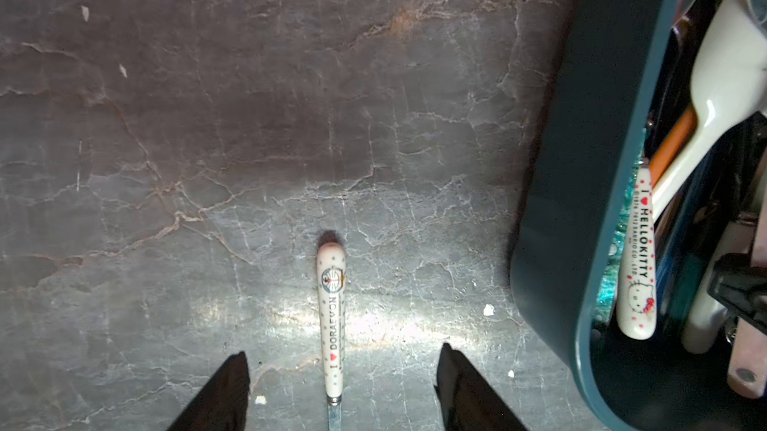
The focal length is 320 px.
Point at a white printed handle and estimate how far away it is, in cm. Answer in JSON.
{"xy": [331, 255], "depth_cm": 16.4}
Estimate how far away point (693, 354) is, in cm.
18.2
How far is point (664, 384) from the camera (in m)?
0.163
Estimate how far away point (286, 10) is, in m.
0.158
